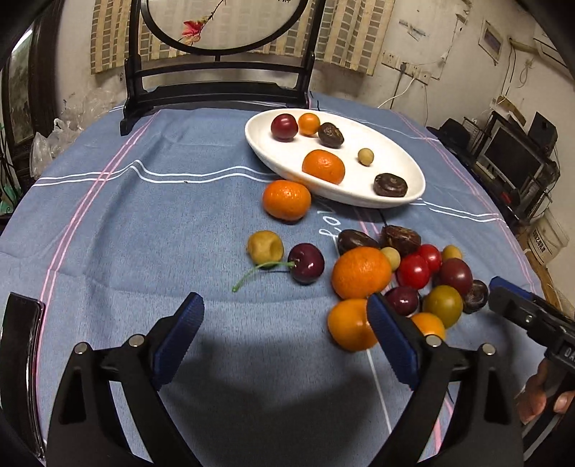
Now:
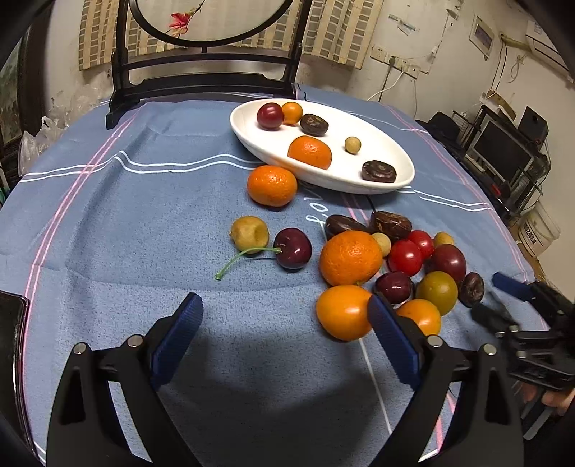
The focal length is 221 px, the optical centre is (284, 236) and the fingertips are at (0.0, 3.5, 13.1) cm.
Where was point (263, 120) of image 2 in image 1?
[277, 131]
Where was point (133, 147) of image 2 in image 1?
[148, 155]
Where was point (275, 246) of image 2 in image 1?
[290, 260]
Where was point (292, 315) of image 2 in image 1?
[304, 326]
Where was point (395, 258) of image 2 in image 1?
[404, 272]
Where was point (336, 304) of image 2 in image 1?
[346, 316]
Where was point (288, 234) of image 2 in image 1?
[302, 249]
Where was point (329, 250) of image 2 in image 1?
[341, 265]
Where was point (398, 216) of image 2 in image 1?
[407, 231]
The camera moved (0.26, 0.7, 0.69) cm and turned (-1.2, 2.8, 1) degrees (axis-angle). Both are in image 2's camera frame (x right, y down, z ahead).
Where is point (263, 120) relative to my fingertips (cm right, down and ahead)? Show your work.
In image 1: (277, 131)
Lens distortion: too large to triangulate
Depth by eye ≈ 26.9 cm
Right of the camera ≈ -2.9 cm
Down from the camera ≈ -15.6 cm
From the fingertips = (right, down, depth) - fingertips = (-2.9, -15.6, 26.9) - (0.0, 3.5, 13.1) = (-2.9, -19.1, 13.8) cm
Between the fingers? no
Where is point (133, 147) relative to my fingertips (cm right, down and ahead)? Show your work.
In image 1: (148, 155)
Lens distortion: too large to triangulate
Depth by eye ≈ 20.7 cm
Right of the camera ≈ -18.4 cm
Down from the camera ≈ -10.9 cm
From the fingertips = (right, down, depth) - fingertips = (-18.4, -10.9, 20.7) - (0.0, 3.5, 13.1) = (-18.4, -14.4, 7.6) cm
Between the fingers? no
